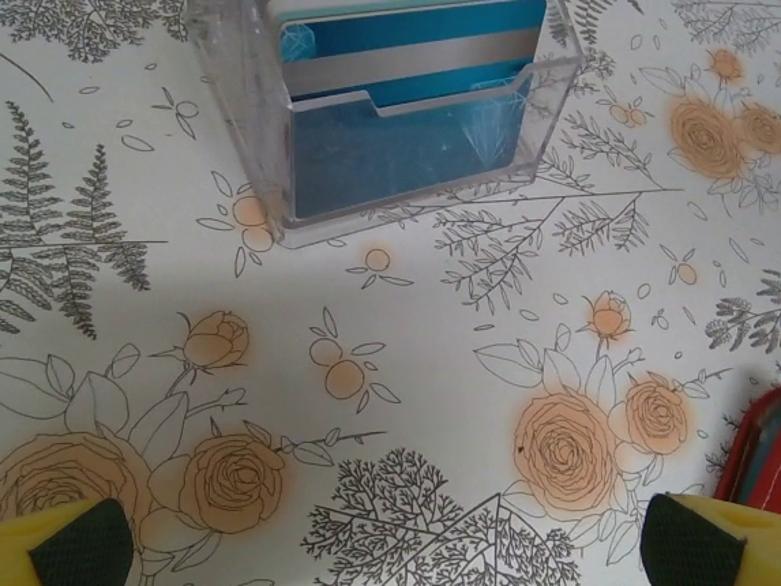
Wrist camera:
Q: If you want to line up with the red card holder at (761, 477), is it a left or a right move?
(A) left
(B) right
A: B
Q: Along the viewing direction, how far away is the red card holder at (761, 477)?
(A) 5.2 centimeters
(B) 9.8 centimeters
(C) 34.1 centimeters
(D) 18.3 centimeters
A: D
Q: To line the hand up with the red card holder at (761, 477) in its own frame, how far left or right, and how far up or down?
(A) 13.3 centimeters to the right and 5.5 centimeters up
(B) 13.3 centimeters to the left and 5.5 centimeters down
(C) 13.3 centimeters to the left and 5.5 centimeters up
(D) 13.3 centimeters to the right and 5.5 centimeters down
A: D
